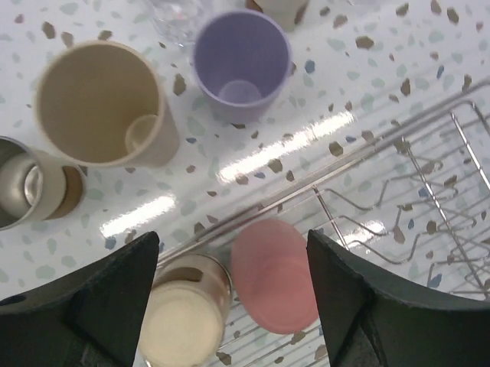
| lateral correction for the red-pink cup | right |
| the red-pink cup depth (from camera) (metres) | 0.190 |
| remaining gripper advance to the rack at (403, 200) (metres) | 0.129 |
